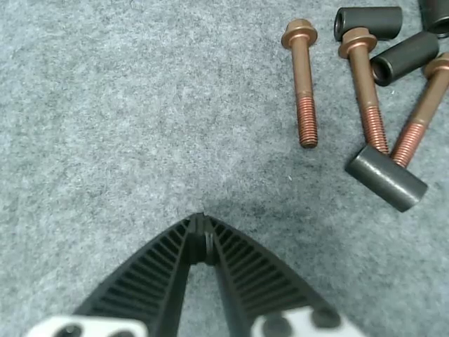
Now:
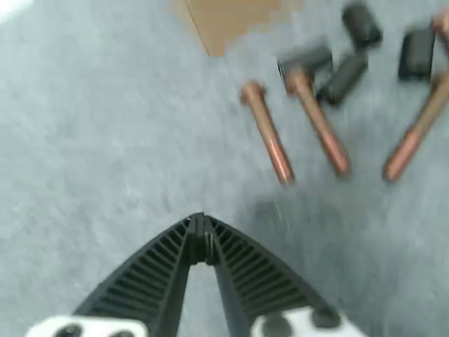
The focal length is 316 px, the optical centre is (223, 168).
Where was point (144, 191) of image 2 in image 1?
[142, 108]
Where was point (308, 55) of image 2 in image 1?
[376, 13]
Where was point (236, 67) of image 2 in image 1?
[286, 0]
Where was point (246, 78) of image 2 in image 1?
[294, 18]
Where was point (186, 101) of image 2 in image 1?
[218, 21]
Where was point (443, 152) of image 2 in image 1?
out of view
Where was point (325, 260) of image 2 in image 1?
[324, 241]
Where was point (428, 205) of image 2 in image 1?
[448, 216]
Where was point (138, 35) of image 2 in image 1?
out of view
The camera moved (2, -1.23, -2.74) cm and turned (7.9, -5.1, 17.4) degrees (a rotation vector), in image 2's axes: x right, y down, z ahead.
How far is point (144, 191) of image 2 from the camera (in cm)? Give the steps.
Match in image 1: (142, 108)
Lens distortion: small
With the camera's turn undone = (142, 108) rotated by (-7.9, 5.1, -17.4) degrees = (165, 174)
Parallax in x = 165 - 144 = 21 px
Pixels from centre = 165 - 223 = -58 px
Depth = (focal length * move right - pixels from centre * move ahead) / parallax = (316 * 2 - (-58) * (-2.74)) / 21 = (632 - 158.92) / 21 = 473.08 / 21 = 22.5 cm
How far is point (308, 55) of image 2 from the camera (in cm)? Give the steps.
Match in image 1: (376, 13)
Lens distortion: small
With the camera's turn undone = (376, 13) rotated by (-7.9, 5.1, -17.4) degrees = (354, 18)
Parallax in x = 354 - 308 = 46 px
Pixels from centre = 354 - 223 = 131 px
Depth = (focal length * move right - pixels from centre * move ahead) / parallax = (316 * 2 - 131 * (-2.74)) / 46 = (632 - (-358.94)) / 46 = 990.94 / 46 = 21.5 cm
